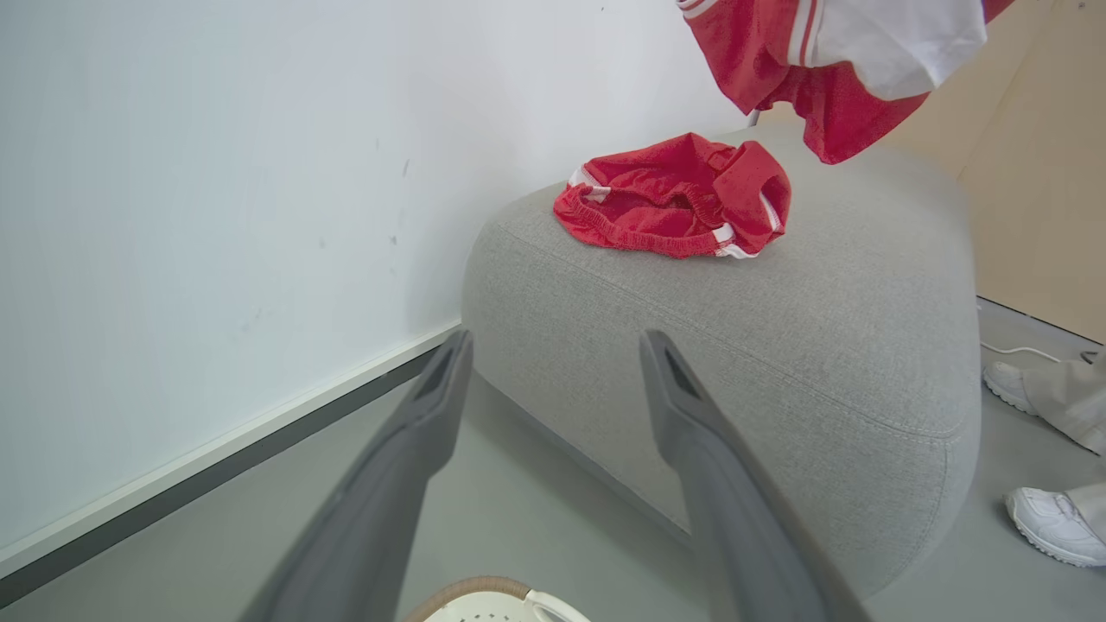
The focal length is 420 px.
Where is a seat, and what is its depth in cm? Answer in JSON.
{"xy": [778, 345], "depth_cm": 35.9}
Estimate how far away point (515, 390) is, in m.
0.543
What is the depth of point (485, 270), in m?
0.509
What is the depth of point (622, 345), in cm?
41.3
